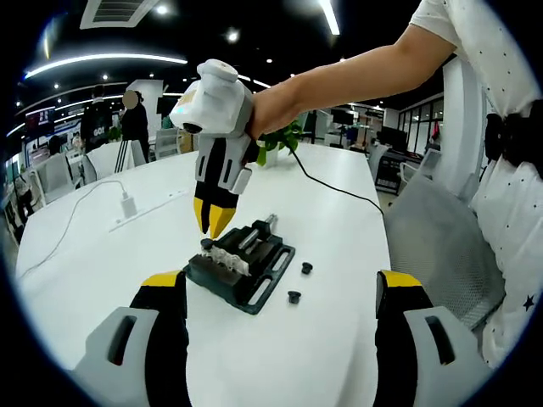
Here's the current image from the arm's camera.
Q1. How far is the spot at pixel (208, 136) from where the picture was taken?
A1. 203 millimeters

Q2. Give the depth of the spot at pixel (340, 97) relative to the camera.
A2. 191 millimeters

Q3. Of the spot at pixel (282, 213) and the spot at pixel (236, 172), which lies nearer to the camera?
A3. The spot at pixel (236, 172)

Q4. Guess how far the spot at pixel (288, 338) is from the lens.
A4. 162 millimeters

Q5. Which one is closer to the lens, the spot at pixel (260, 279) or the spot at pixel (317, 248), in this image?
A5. The spot at pixel (260, 279)

